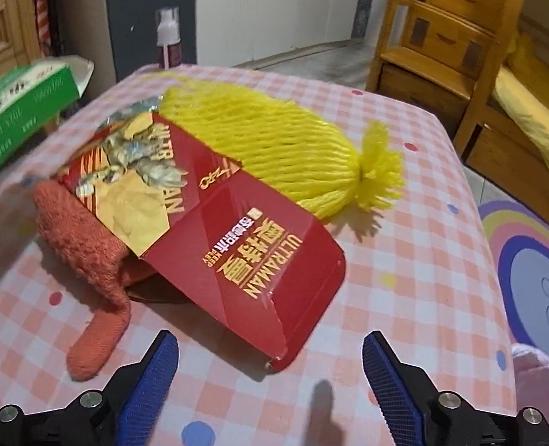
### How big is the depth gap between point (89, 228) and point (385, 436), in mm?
24 millimeters

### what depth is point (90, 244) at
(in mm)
133 millimeters

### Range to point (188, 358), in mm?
135 millimeters

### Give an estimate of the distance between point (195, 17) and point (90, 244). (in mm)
1233 millimeters

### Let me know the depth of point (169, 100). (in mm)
233 millimeters

